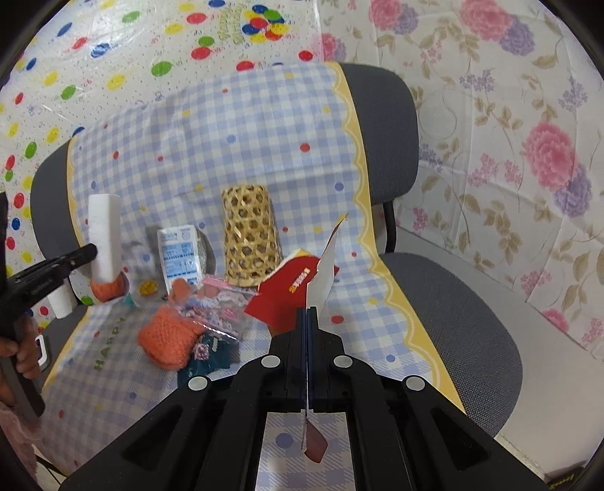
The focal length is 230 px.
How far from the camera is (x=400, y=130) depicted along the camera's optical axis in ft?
1.111

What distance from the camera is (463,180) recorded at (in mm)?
369

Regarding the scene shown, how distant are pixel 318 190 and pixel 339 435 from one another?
34.0 cm

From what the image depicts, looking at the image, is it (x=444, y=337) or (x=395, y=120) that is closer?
(x=444, y=337)

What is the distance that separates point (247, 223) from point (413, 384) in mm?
279

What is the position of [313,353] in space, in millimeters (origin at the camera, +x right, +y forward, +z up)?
(4, 87, -38)

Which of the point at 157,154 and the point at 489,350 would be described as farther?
the point at 157,154

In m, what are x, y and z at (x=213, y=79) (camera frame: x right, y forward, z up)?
(-0.161, 0.298, 0.312)

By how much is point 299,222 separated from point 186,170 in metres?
0.215

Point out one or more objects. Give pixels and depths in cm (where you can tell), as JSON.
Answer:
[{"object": "milk carton", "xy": [178, 256], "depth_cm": 33.7}, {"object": "fuzzy orange knit", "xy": [165, 340], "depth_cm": 20.3}, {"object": "woven bamboo basket", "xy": [249, 230], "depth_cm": 30.5}, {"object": "torn red cardboard sleeve", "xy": [321, 272]}, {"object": "checked cloth", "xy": [210, 143], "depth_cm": 32.2}]

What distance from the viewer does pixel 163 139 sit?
30.5 cm

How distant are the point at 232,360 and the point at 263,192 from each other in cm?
22.0

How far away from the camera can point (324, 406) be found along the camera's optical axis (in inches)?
2.60

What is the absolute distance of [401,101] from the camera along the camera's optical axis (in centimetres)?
32.3

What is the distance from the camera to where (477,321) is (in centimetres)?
22.8

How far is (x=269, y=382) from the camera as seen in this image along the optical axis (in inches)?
2.84

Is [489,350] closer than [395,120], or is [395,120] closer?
[489,350]

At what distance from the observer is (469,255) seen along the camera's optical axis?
411 mm
